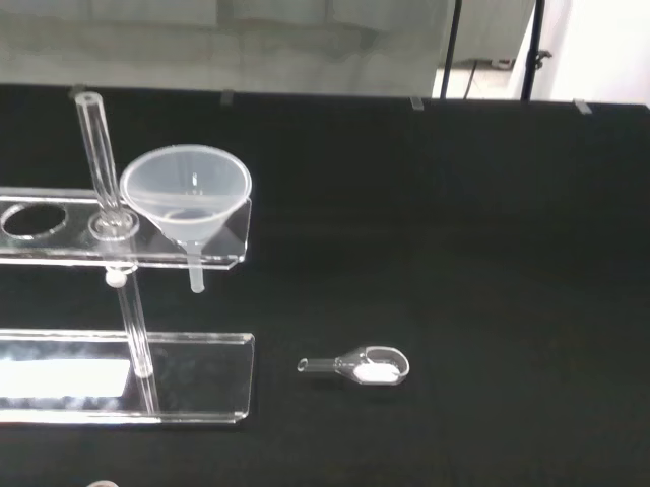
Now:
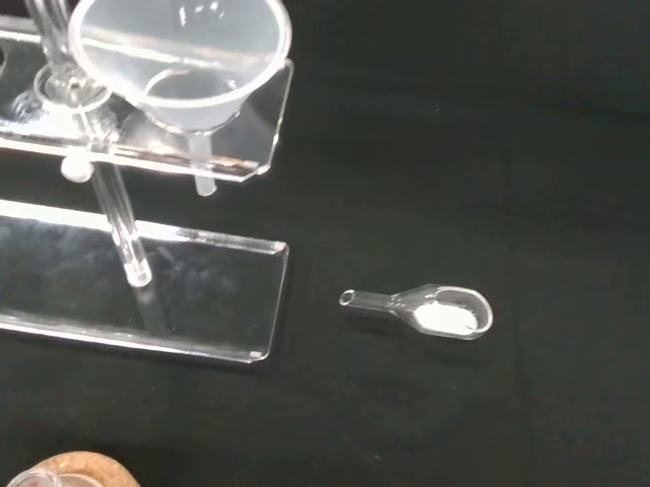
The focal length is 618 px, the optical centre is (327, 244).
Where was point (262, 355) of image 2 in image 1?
[243, 413]
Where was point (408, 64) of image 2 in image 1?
[327, 202]
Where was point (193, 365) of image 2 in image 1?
[191, 429]
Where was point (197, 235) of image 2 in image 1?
[185, 337]
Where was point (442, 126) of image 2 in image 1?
[357, 242]
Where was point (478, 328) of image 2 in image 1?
[400, 374]
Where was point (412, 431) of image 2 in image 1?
[362, 454]
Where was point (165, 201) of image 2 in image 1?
[155, 316]
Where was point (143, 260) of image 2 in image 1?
[147, 356]
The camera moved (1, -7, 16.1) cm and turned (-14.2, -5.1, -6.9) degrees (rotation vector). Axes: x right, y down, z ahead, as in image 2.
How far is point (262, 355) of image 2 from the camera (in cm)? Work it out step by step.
Match in image 1: (243, 413)
Lens distortion: small
Without the rotation = (243, 413) rotated by (14.2, 5.1, 6.9) degrees = (291, 248)
Disparity in y = 248 - 355 = -107 px
Pixels from centre = 248 - 244 = 4 px
Depth = (focal length · move down - pixels from centre · move ahead) / disparity = (618 · (-7) - 4 · 16.1) / (-107) = (-4326 - 64.4) / (-107) = -4390.4 / (-107) = 41.0 cm
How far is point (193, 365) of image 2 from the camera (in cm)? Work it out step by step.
Match in image 1: (191, 429)
Lens distortion: small
Without the rotation = (191, 429) rotated by (14.2, 5.1, 6.9) degrees = (241, 256)
Disparity in y = 256 - 365 = -109 px
Pixels from centre = 256 - 244 = 12 px
Depth = (focal length · move down - pixels from centre · move ahead) / disparity = (618 · (-7) - 12 · 16.1) / (-109) = (-4326 - 193.2) / (-109) = -4519.2 / (-109) = 41.5 cm
